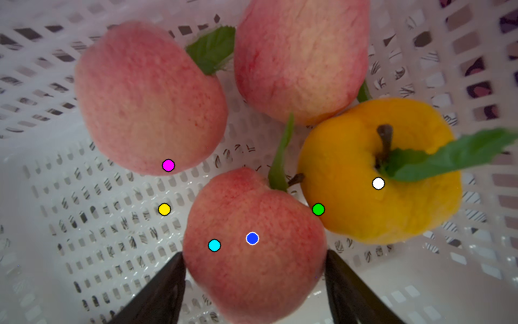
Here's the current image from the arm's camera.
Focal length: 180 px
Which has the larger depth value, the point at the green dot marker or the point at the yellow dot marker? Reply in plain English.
Comparing the point at the green dot marker with the point at the yellow dot marker, the object at greater depth is the point at the yellow dot marker.
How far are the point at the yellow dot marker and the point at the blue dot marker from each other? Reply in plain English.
The straight-line distance between the point at the yellow dot marker and the point at the blue dot marker is 0.103 m.
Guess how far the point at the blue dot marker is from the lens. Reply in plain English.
Along the camera's viewing axis, the point at the blue dot marker is 0.074 m out.
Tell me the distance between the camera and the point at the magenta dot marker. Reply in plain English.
The point at the magenta dot marker is at a depth of 0.092 m.
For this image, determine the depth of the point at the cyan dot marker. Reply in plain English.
The depth of the point at the cyan dot marker is 0.077 m.
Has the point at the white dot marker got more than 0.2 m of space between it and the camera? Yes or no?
no
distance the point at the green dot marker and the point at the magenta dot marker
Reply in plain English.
The point at the green dot marker and the point at the magenta dot marker sit about 0.080 m from each other.
